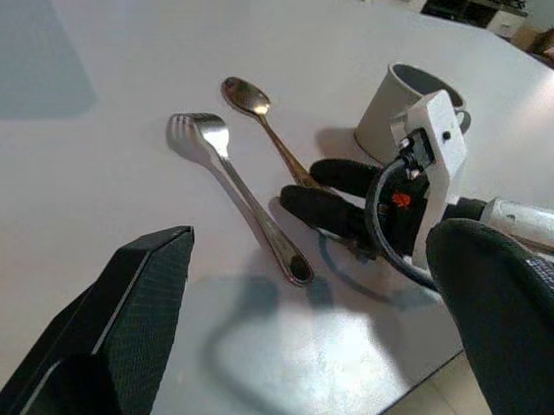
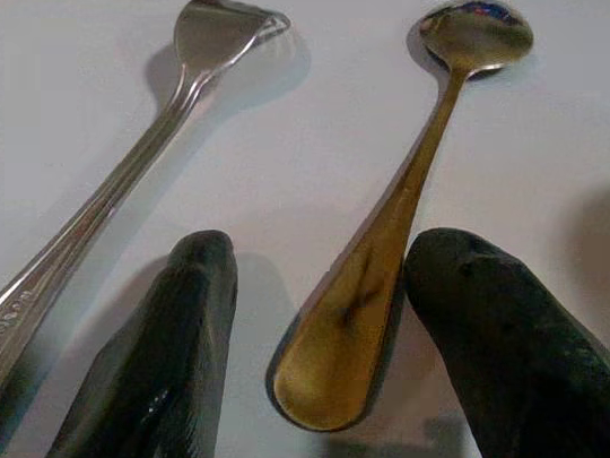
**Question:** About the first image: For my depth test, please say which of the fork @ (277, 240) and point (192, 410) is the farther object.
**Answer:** fork @ (277, 240)

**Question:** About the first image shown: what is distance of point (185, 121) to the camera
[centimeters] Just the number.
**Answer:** 34

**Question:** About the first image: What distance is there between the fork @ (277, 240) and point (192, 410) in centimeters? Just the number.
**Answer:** 12

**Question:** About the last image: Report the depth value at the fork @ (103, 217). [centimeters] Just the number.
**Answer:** 11

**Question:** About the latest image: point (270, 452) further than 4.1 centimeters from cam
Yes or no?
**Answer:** yes

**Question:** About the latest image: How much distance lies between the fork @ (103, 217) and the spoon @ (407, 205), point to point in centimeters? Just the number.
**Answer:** 7

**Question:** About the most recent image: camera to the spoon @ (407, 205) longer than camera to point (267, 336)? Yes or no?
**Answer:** yes

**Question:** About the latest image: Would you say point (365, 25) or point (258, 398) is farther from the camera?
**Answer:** point (365, 25)

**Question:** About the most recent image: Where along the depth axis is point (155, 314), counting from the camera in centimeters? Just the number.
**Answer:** 7

